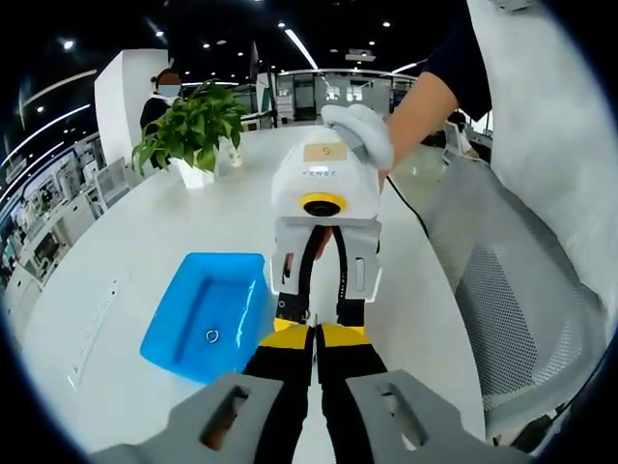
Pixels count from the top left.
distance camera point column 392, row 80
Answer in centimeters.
about 446.1 cm
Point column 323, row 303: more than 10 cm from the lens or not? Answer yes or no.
yes
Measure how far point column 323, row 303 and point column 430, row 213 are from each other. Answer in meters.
about 0.287 m
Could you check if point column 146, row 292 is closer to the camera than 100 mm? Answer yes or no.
no
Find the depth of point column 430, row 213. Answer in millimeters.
about 367 mm
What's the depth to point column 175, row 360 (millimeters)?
about 168 mm
